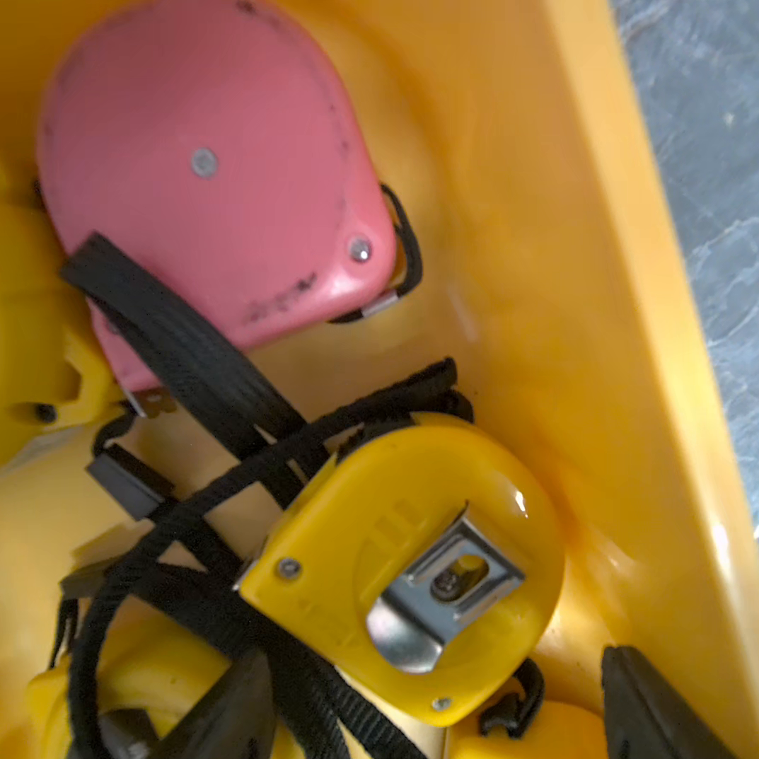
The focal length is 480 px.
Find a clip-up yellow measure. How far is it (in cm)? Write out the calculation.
Position in the image: (407, 567)
Endpoints: (313, 479), (537, 641)
Span in the image = √((537 − 313)² + (641 − 479)²) = 276 px
Physical span ≈ 5.1 cm
Depth = focal length × physical span ÷ span in the image = 480 × 5.1 ÷ 276 = 8.9 cm
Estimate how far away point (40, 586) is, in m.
0.117
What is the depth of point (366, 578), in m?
0.085
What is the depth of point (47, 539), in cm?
11.5
